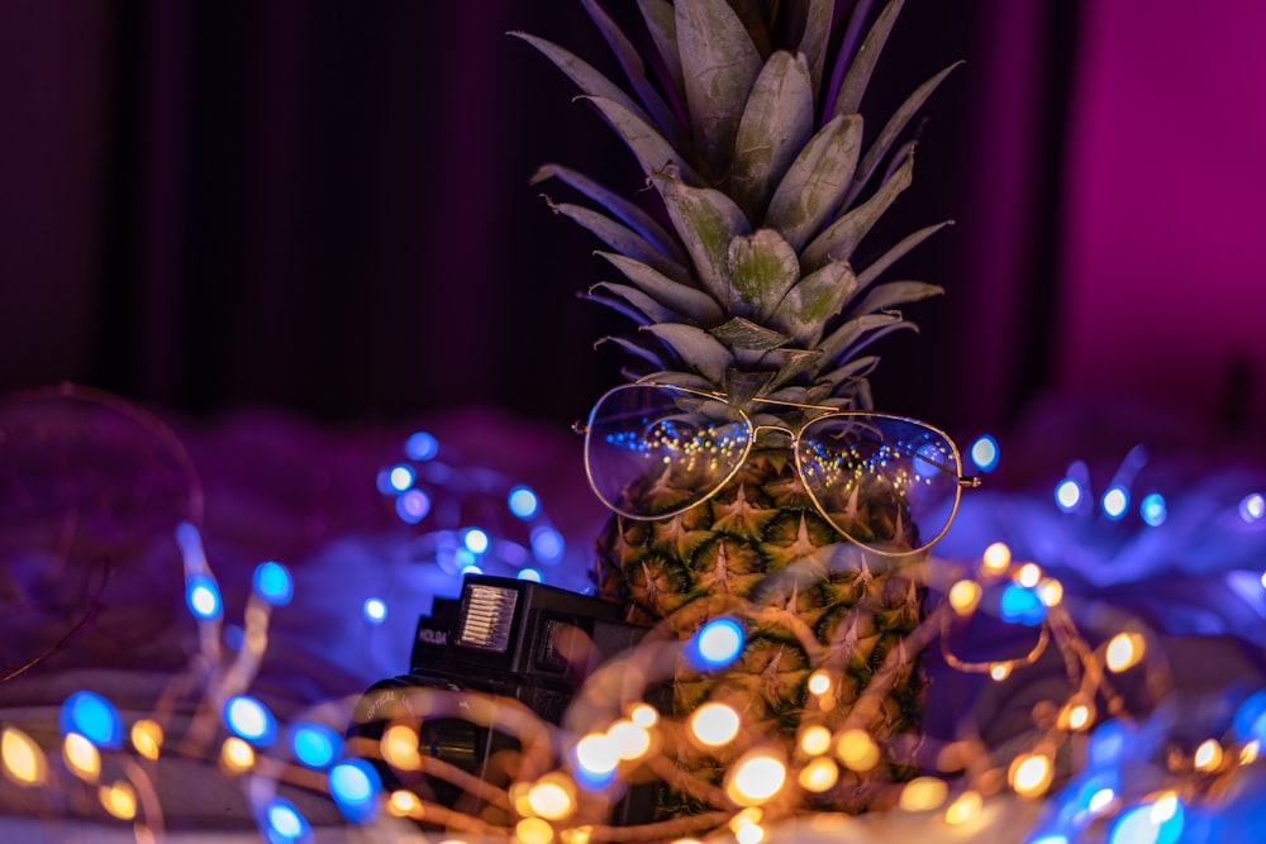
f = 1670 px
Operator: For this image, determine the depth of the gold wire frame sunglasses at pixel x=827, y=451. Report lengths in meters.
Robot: 0.585 meters
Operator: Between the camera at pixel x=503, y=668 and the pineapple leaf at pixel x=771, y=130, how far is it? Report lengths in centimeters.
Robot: 20.6 centimeters
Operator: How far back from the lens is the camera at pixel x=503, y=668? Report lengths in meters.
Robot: 0.552 meters
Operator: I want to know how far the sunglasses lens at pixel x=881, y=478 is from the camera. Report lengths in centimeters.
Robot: 59.8 centimeters
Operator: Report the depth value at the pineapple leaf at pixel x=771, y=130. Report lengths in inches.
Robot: 22.8 inches
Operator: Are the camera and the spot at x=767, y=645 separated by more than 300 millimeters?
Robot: yes
